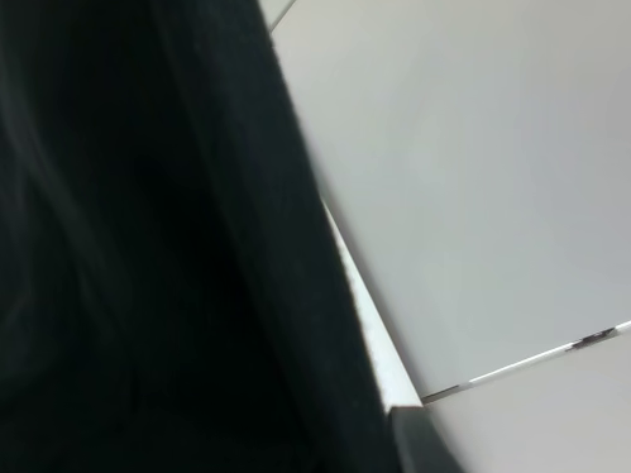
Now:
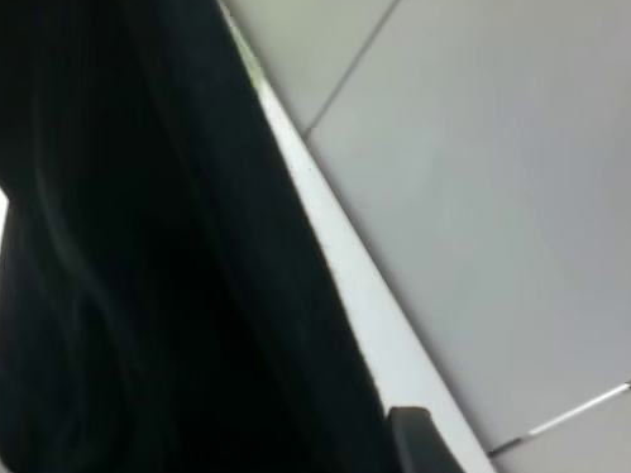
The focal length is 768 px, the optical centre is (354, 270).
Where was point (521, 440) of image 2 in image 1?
[459, 388]
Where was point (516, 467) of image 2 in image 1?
[448, 411]
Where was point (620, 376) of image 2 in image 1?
[565, 334]
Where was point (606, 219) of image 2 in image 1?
[569, 170]
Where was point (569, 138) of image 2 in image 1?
[539, 78]
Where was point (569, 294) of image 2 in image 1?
[522, 245]
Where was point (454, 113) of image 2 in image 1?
[417, 38]
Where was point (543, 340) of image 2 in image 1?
[490, 291]
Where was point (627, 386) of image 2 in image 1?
[572, 345]
